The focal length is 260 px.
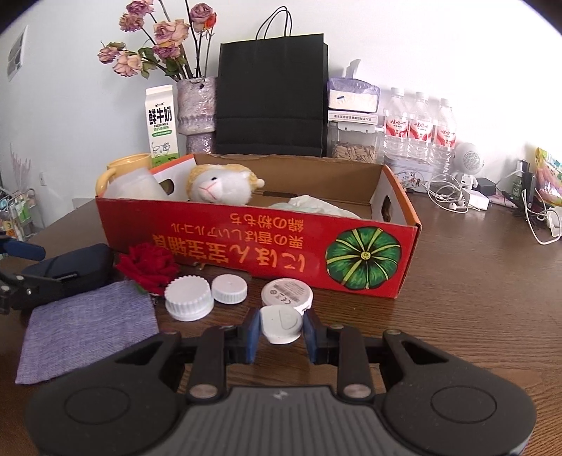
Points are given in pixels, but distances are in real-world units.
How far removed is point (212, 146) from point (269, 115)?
180 millimetres

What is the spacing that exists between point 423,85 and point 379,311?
590mm

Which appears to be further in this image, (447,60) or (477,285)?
(447,60)

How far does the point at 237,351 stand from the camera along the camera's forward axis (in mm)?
90

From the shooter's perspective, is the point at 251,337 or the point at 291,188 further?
the point at 291,188

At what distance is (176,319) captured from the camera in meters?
0.188

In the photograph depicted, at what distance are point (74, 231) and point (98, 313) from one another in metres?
0.257

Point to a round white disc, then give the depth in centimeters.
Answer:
(285, 292), 20.5 centimeters

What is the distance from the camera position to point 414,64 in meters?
0.446

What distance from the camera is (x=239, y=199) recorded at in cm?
27.7

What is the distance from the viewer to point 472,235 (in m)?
0.325

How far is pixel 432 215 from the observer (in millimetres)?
382

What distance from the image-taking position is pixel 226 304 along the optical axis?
20.5cm

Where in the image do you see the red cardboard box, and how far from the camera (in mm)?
(245, 241), 214 mm

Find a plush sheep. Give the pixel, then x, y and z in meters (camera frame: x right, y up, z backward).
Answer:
(220, 186), at (-0.065, 0.071, -0.265)

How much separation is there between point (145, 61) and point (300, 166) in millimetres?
506

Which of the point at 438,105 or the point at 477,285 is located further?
the point at 438,105

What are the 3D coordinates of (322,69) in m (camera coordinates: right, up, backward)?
(0.082, 0.372, -0.429)

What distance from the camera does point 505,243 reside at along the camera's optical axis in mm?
309

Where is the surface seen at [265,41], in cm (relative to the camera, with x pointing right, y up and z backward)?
(-3.6, 47.1, -44.0)
